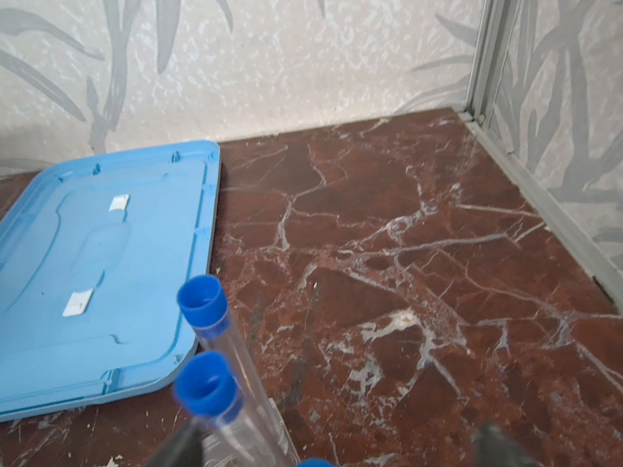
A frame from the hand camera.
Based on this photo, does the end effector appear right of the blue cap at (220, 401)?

yes

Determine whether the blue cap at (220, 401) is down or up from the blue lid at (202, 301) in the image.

down

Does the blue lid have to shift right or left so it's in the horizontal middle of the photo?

right

